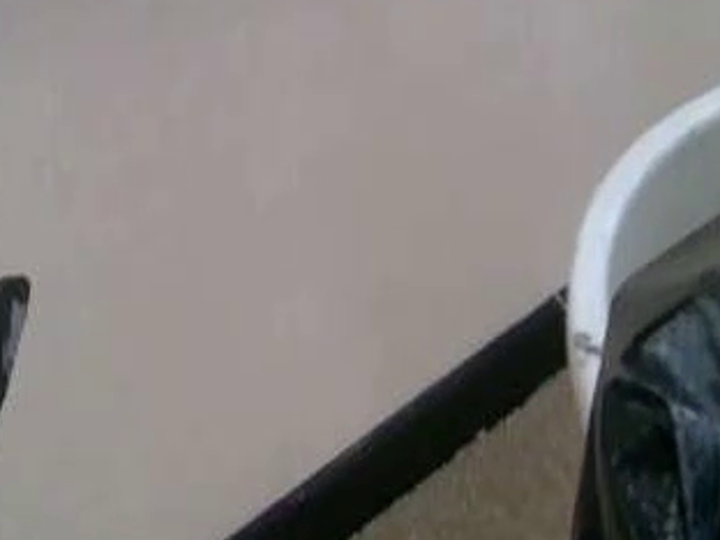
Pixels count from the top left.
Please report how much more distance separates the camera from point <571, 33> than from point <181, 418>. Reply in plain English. By about 101 mm.
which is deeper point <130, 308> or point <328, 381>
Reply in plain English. Point <328, 381> is the more distant one.
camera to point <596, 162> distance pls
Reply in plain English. I'd estimate 581 mm.
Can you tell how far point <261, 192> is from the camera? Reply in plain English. 411 mm from the camera.
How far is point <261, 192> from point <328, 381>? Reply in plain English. Estimated: 120 mm.
